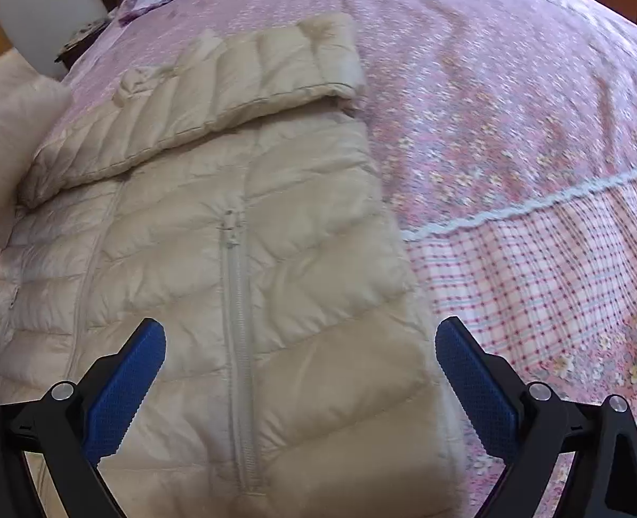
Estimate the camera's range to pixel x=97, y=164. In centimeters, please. 26.0cm or so.
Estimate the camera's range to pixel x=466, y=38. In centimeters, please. 28.3cm or so.
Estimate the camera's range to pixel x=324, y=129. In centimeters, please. 21.2cm or so.
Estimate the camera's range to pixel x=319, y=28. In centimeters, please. 25.7cm or so.
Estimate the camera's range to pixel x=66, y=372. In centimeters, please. 15.9cm or so.
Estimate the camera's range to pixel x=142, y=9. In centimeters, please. 94.8cm or so.
